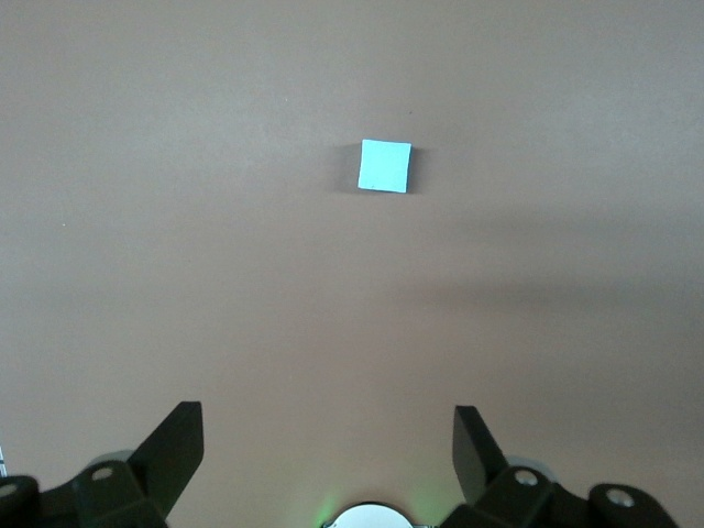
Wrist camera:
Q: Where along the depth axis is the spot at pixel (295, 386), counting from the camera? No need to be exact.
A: ~66 centimetres
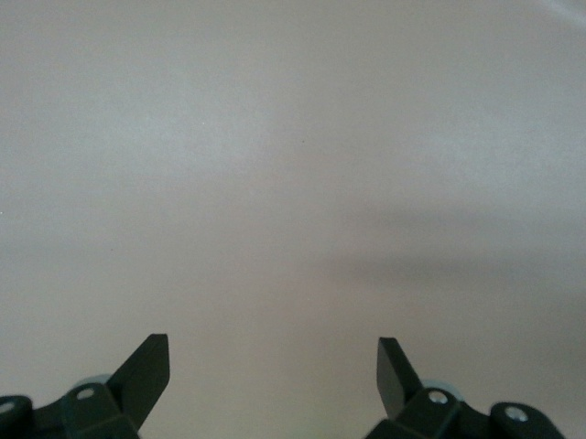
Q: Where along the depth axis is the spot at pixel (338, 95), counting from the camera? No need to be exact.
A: ~57 centimetres
